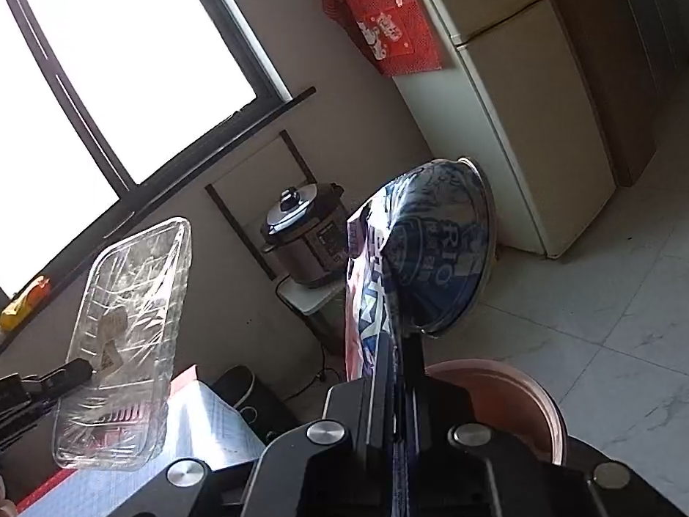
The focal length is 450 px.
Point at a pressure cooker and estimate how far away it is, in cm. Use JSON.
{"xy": [302, 229], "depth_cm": 130.1}
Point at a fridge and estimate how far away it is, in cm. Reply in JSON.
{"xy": [506, 103], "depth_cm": 135.5}
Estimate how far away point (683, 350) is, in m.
1.03
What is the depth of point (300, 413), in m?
1.60
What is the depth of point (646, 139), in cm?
177.1
